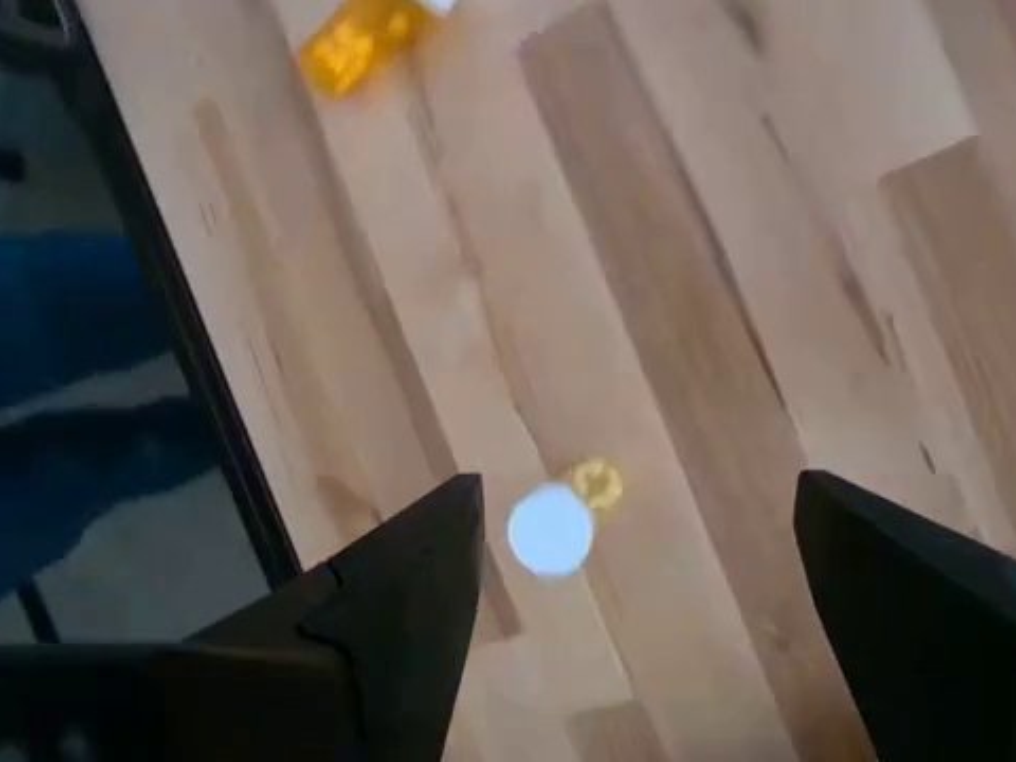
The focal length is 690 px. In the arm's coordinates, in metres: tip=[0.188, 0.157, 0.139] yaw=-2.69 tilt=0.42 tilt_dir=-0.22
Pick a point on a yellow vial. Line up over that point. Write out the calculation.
Yellow vial: at (371, 30)
Where the gripper would land: (750, 393)
Offset right in the image ~ -0.145 m
Offset up in the image ~ 0.137 m
Image right, in the arm's axes = (cos(yaw), sin(yaw)) = (cos(-2.69), sin(-2.69)) = (-0.900, -0.436)
Image up, in the arm's axes = (-sin(yaw), cos(yaw)) = (0.436, -0.900)
Move = offset right * image right + offset up * image up = -0.145 * (-0.900, -0.436) + 0.137 * (0.436, -0.900) = (0.190, -0.060) m
Goal = tip + move = (0.188, 0.157) + (0.190, -0.060) = (0.378, 0.097) m
Length of the move = sqrt(0.190**2 + (-0.060)**2) = 0.199 m
Lined up to begin with (within 0.02 m)? 0.199 >= 0.02, so no
